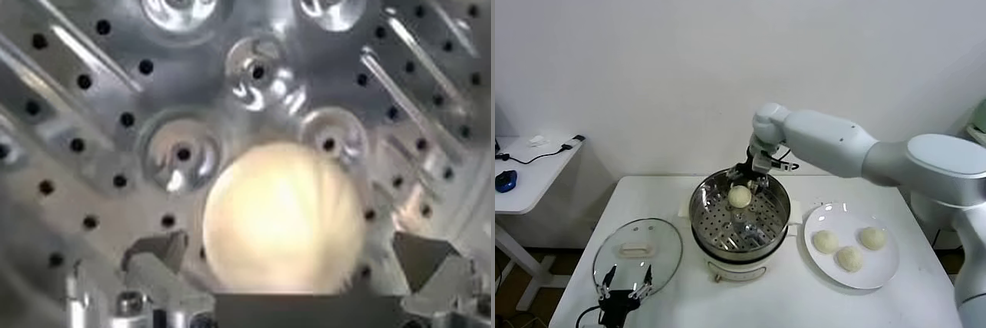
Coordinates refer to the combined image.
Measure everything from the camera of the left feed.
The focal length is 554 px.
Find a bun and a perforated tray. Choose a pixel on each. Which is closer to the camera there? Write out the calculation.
Bun: pixel (285, 217), depth ≈ 22.6 cm
Perforated tray: pixel (227, 39), depth ≈ 25.0 cm
Compare the depths: 22.6 < 25.0
Closer: bun
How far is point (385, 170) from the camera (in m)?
0.28
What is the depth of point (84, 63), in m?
0.23
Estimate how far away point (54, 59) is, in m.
0.23
